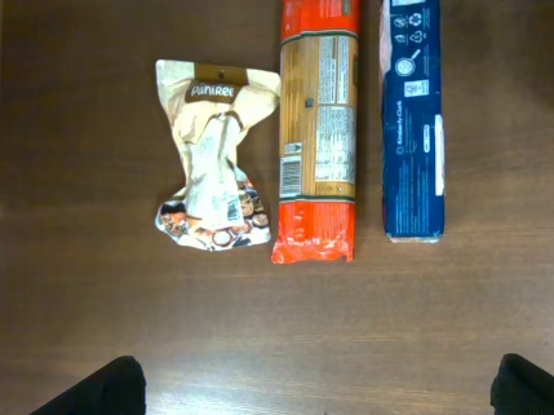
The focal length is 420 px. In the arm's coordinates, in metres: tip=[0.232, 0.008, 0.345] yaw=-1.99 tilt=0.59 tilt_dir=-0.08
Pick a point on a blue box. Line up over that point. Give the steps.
Blue box: at (410, 25)
Going straight down, the gripper lands at: (408, 295)
Error right in the picture ≈ 0.007 m
Error up in the picture ≈ 0.254 m
Picture right, in the arm's axes = (cos(yaw), sin(yaw)) = (cos(-1.99), sin(-1.99)) = (-0.407, -0.913)
Picture up, in the arm's axes = (-sin(yaw), cos(yaw)) = (0.913, -0.407)
Move = error right × picture right + error up × picture up = 0.007 × (-0.407, -0.913) + 0.254 × (0.913, -0.407) = (0.229, -0.110) m
New position = tip + move = (0.232, 0.008) + (0.229, -0.110) = (0.461, -0.102) m
Length of the move = √(0.229² + (-0.110)²) = 0.254 m
Lined up before the move (within 0.02 m)? 0.254 ≥ 0.02, so no
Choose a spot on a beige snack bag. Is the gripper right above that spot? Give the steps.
Beige snack bag: at (218, 98)
Going straight down, the gripper lands at: (408, 295)
Error right in the picture ≈ -0.208 m
Error up in the picture ≈ 0.218 m
Picture right, in the arm's axes = (cos(yaw), sin(yaw)) = (cos(-1.99), sin(-1.99)) = (-0.407, -0.913)
Picture up, in the arm's axes = (-sin(yaw), cos(yaw)) = (0.913, -0.407)
Move = error right × picture right + error up × picture up = -0.208 × (-0.407, -0.913) + 0.218 × (0.913, -0.407) = (0.284, 0.101) m
New position = tip + move = (0.232, 0.008) + (0.284, 0.101) = (0.516, 0.109) m
Length of the move = √(0.284² + 0.101²) = 0.301 m
Lined up (within 0.02 m)? 0.301 ≥ 0.02, so no
